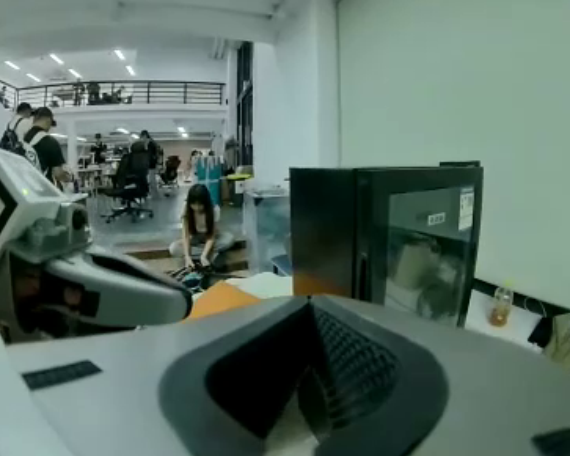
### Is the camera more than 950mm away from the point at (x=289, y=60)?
yes

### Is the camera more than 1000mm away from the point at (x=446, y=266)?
no

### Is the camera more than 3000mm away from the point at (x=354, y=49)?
no

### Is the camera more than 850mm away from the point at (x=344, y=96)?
yes

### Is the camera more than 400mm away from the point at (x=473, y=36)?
yes

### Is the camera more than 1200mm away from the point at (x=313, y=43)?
yes

